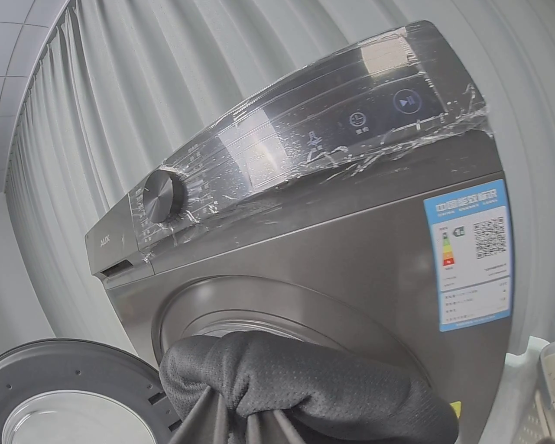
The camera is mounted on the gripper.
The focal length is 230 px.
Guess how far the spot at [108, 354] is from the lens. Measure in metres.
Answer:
0.262 metres
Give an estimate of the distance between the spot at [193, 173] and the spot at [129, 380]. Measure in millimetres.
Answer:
358 millimetres
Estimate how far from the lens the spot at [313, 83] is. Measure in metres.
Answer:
0.170 metres
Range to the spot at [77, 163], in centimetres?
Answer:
108.9 centimetres
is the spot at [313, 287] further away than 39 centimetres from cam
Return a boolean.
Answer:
false
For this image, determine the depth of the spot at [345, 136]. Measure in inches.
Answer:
6.3 inches
